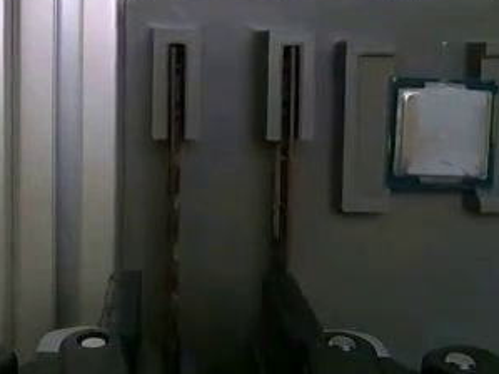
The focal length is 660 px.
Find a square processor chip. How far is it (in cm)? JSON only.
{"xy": [443, 116], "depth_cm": 21.6}
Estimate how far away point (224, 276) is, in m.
0.231
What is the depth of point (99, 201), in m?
0.235
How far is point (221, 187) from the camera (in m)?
0.228
